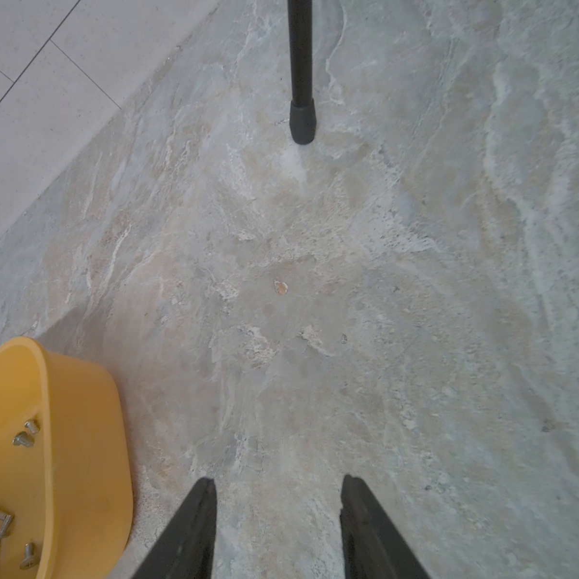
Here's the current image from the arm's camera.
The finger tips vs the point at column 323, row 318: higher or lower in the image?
lower

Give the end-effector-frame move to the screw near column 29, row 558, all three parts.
left: 19.4 centimeters, down: 18.8 centimeters and forward: 8.0 centimeters

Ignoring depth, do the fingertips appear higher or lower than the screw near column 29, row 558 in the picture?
higher

